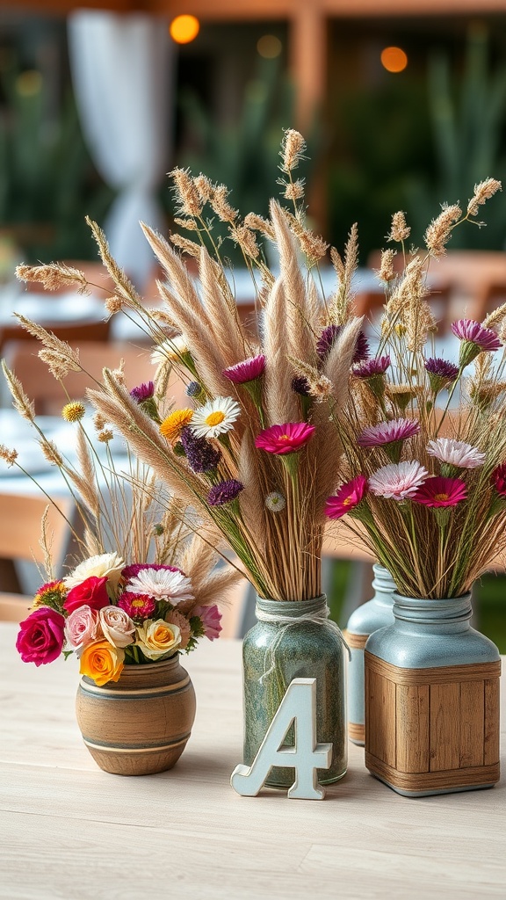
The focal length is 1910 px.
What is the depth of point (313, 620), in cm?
181.0
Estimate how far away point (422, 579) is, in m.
1.80
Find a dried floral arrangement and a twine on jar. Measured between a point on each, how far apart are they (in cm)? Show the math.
Dried floral arrangement: at (238, 375), depth ≈ 172.9 cm
Twine on jar: at (288, 624), depth ≈ 180.4 cm
Offset across the image ≈ 23.6 cm
Depth offset = 180.4 - 172.9 = 7.5 cm
Total distance = sqrt(offset across the image^2 + depth offset^2) = sqrt(23.6^2 + 7.5^2) = 24.8 cm
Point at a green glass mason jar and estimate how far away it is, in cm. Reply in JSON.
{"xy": [286, 662], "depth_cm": 179.9}
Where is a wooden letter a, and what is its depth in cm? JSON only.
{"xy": [289, 755], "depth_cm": 179.9}
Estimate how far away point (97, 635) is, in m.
1.82
